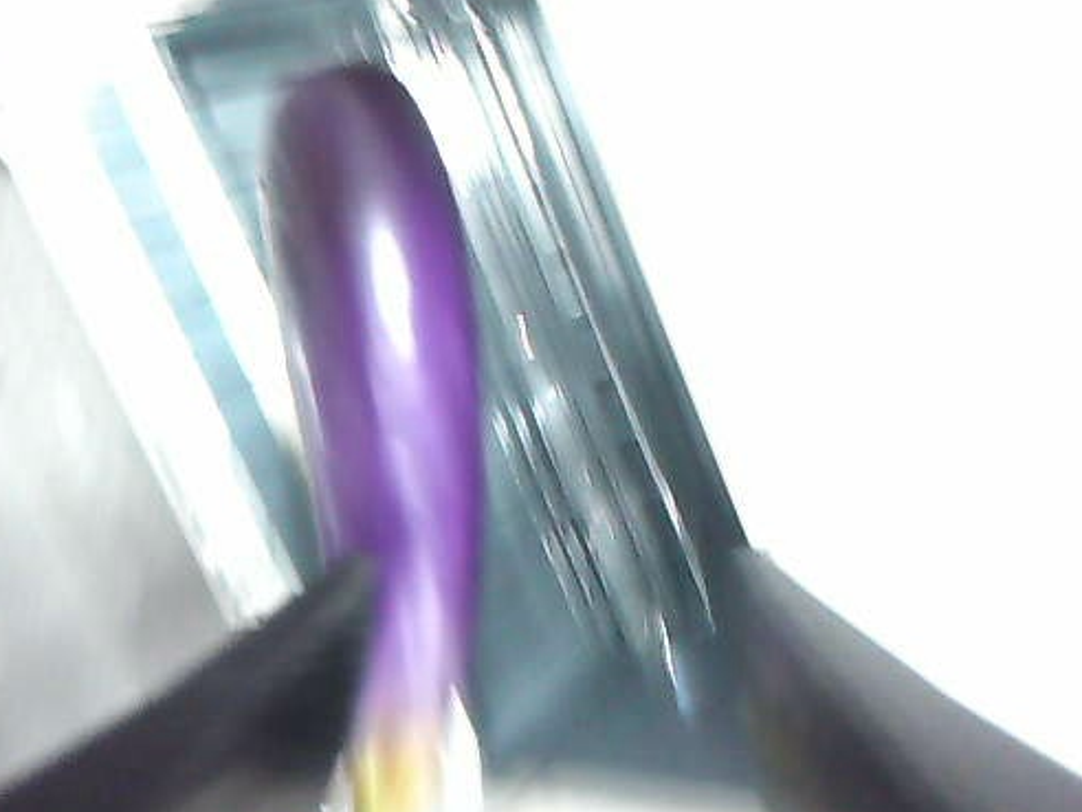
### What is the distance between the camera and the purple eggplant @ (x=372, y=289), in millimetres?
About 175mm

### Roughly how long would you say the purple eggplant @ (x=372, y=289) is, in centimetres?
About 11.9cm

